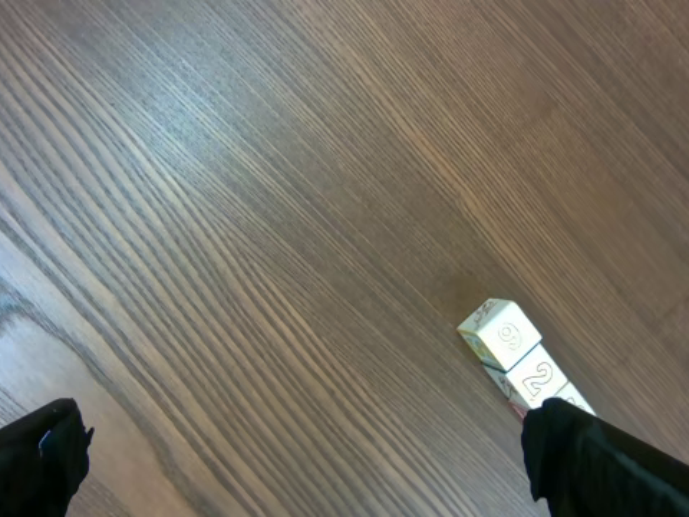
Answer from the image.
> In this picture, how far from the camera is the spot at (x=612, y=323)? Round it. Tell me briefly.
33 centimetres or so.
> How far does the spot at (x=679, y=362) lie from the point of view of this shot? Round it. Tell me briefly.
Estimated at 34 centimetres.
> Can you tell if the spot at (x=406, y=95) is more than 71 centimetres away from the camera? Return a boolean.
false
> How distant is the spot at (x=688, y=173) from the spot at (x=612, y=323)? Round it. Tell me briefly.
Just about 12 centimetres.
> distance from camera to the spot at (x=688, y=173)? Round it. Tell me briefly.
Somewhere near 34 centimetres.
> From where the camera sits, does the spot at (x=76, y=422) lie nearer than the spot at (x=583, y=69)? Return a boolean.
true
